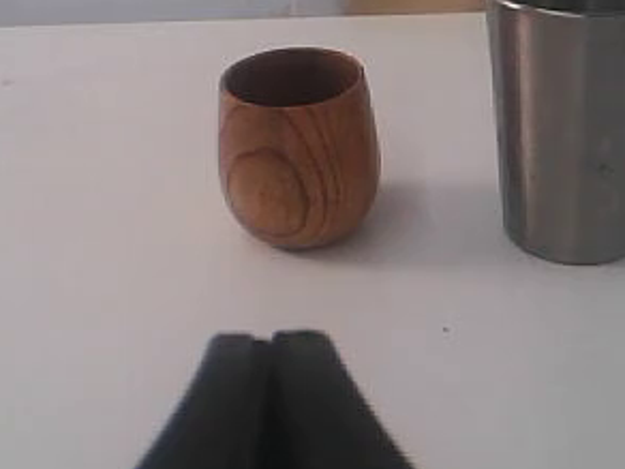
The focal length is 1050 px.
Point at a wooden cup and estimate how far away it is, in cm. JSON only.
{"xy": [298, 148], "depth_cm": 44.3}
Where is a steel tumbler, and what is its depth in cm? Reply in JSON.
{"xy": [591, 99], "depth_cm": 40.7}
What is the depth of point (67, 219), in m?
0.528
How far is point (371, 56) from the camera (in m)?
0.687
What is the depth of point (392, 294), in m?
0.453
